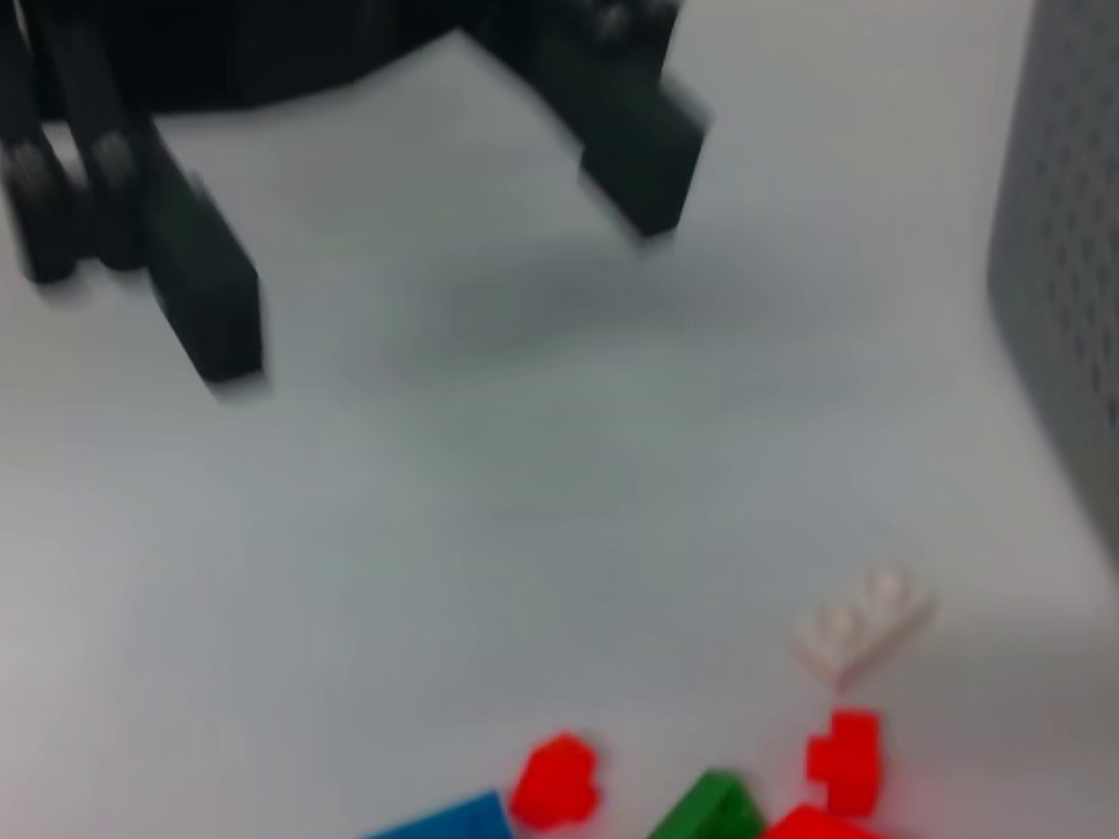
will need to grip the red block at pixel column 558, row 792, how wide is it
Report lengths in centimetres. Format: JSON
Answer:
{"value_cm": 1.7}
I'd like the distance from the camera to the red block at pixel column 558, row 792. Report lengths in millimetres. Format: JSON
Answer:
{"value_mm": 270}
